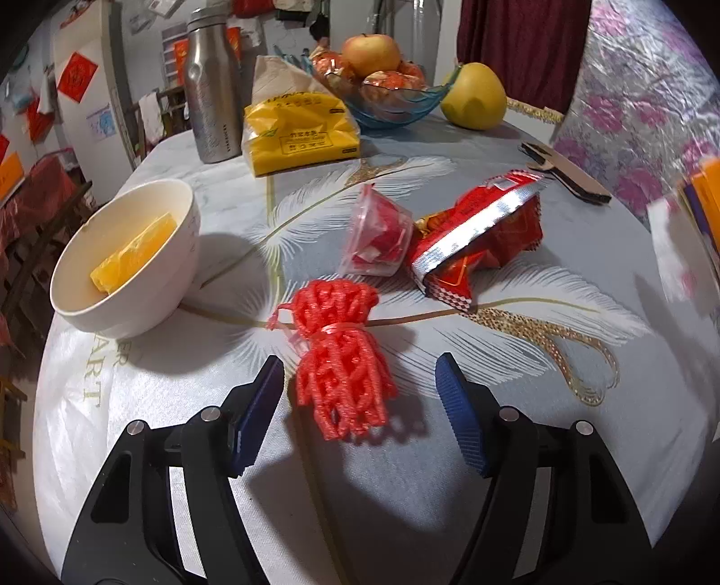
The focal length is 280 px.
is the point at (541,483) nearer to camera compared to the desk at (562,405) yes
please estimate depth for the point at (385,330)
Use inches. 6.0 in
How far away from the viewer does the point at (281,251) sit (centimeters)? 18.8 cm
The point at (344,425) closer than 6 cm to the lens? no
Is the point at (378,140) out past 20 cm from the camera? yes
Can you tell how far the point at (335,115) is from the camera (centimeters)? 26.1 cm
